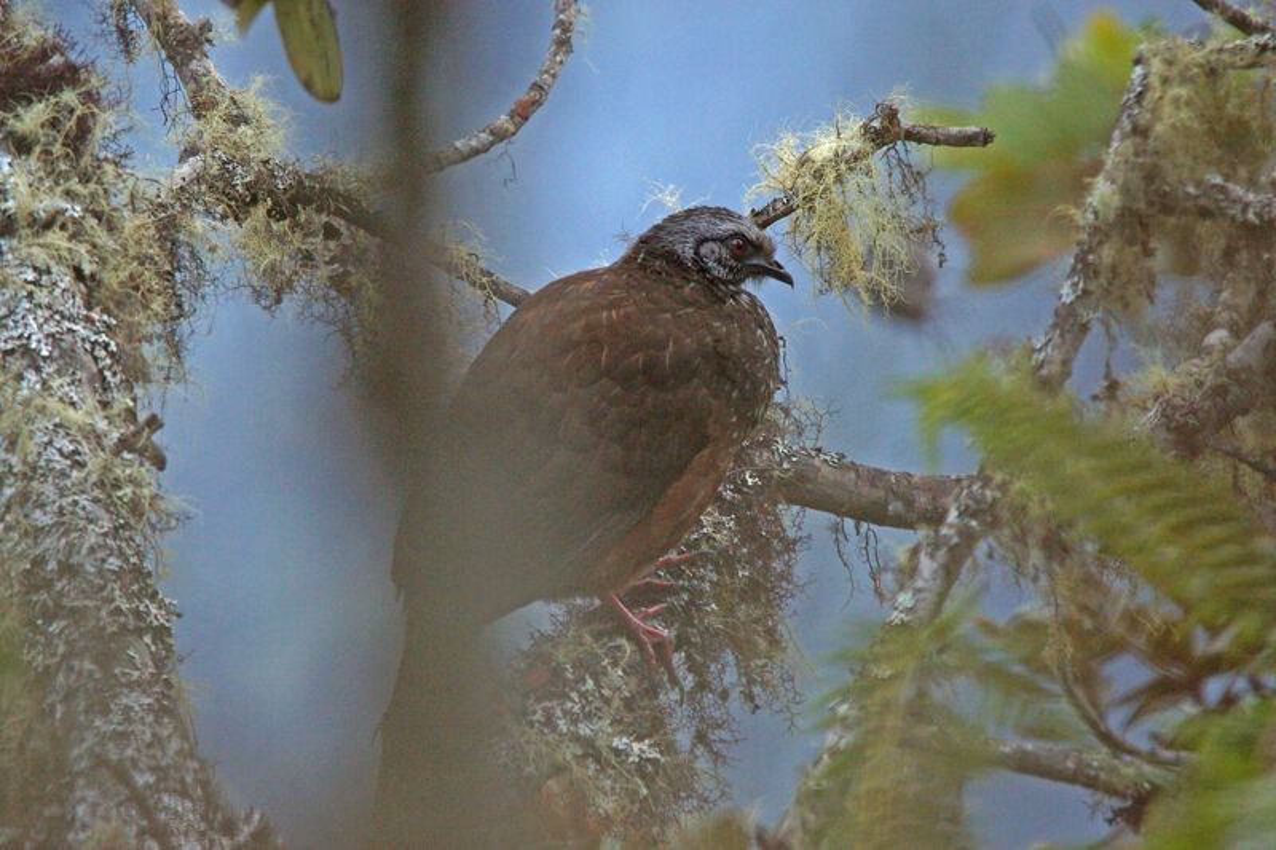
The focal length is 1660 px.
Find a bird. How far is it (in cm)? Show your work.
Location: (567, 488)
Opposite edges: (370, 842), (729, 211)
Span in the image = √((729 - 370)² + (842 - 211)²) = 726 px
True span ≈ 34.4 cm
Depth = focal length × true span / span in the image = 1660 × 34.4 / 726 = 78.7 cm
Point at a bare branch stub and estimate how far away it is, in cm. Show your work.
Location: (884, 139)
Opposite edges: (750, 212), (989, 129)
Span in the image = √((989 - 750)² + (212 - 129)²) = 253 px
True span ≈ 13.7 cm
Depth = focal length × true span / span in the image = 1660 × 13.7 / 253 = 89.9 cm
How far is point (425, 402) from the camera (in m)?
0.427
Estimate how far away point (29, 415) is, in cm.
74.2
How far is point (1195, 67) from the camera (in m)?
0.860
